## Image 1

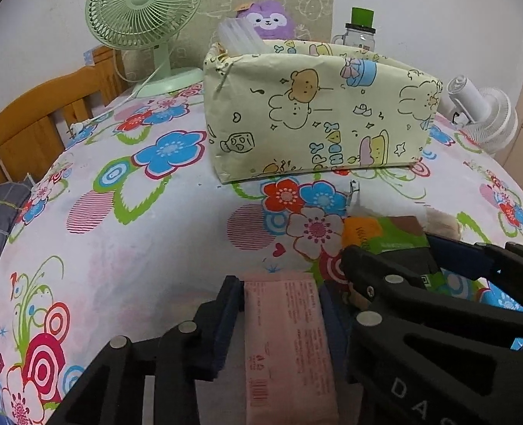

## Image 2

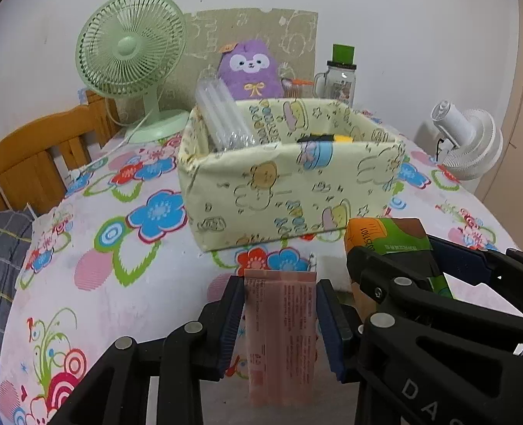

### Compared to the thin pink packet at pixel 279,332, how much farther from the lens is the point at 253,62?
roughly 34.8 cm

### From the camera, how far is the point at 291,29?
roughly 48.3 cm

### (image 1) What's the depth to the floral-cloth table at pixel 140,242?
roughly 15.1 cm

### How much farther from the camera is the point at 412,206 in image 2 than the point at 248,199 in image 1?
8.8 cm

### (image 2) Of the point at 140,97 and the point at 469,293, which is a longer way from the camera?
the point at 140,97

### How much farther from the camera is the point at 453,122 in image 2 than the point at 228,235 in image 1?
36.4 cm

